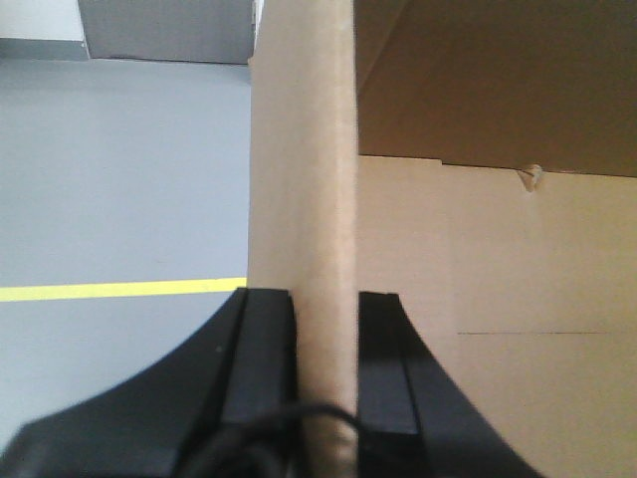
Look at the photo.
What's the z-distance of the spot at pixel (285,21) from the camera?
=> 150 mm
How far is the spot at pixel (255,176) from where the picture was taken?
=> 232 mm
From where this photo was taken, how far away is the spot at pixel (410,444)?
=> 70 mm
Range to the spot at pixel (407,29)?
=> 237 mm
how much further is the spot at pixel (392,228) than the spot at pixel (255,145) from the cam
=> 115 mm
Guess how far the spot at pixel (237,354) is from the lens.
=> 88 mm
In the actual world, the spot at pixel (410,444) is how far from the spot at pixel (285,21)?
=> 124 mm
